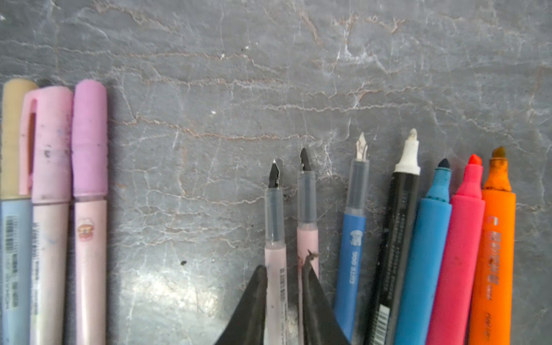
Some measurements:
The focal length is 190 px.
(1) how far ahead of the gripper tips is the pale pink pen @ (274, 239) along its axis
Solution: 1.7 centimeters
